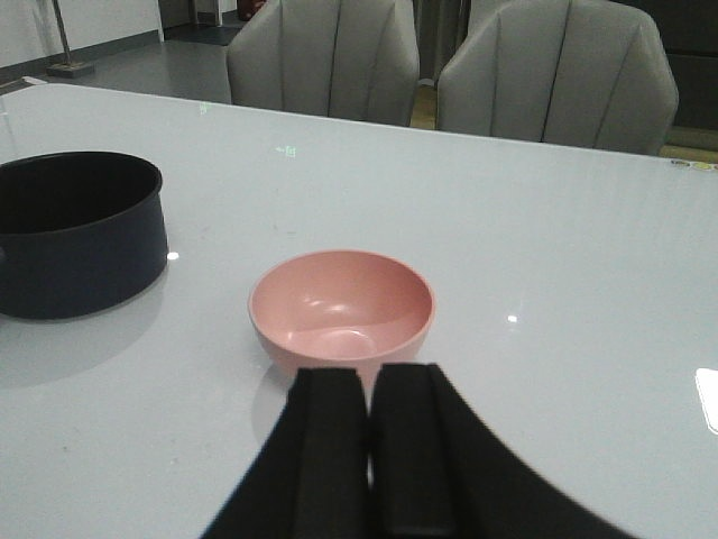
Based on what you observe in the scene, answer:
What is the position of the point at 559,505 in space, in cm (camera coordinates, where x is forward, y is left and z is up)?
(7.4, -2.7, -3.3)

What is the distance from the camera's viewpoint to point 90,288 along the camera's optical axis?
0.453 m

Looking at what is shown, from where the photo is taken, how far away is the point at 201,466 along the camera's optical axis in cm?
34.3

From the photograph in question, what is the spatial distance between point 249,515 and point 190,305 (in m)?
0.428

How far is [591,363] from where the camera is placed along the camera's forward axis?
1.423 ft

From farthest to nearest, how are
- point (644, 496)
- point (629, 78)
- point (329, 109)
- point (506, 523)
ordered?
point (329, 109) → point (629, 78) → point (644, 496) → point (506, 523)

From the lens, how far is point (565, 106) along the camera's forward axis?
121.7cm

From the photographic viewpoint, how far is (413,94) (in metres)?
1.253

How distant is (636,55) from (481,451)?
4.081 ft

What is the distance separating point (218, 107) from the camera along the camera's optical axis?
0.985 metres

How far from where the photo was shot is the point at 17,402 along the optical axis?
1.258ft

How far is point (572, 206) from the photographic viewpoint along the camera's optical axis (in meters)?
0.676

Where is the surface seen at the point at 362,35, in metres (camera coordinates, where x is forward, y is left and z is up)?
(1.324, -0.018, 0.528)

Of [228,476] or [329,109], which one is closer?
[228,476]

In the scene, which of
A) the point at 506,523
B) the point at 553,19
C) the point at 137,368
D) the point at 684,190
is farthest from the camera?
the point at 553,19

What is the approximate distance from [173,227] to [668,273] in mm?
511

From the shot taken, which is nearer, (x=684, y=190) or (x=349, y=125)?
(x=684, y=190)

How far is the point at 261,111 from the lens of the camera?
96.7 cm

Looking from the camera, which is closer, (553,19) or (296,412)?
(296,412)

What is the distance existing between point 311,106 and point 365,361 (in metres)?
1.167

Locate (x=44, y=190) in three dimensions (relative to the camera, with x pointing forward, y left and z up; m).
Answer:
(0.543, 0.303, 0.065)

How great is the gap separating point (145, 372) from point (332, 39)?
1.146m

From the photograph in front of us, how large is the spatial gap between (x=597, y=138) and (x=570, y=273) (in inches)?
30.08
